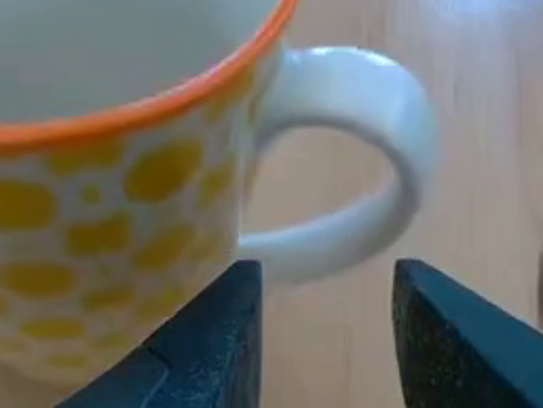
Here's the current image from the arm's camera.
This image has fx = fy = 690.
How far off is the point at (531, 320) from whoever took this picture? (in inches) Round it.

About 8 in from the camera.

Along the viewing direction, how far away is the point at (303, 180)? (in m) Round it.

Depth: 0.21 m.

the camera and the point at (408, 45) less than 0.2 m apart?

no

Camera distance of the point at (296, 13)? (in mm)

It's 259 mm away.

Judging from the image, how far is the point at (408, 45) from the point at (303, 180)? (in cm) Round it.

Around 8 cm, point to point.

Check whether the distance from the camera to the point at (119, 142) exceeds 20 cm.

no

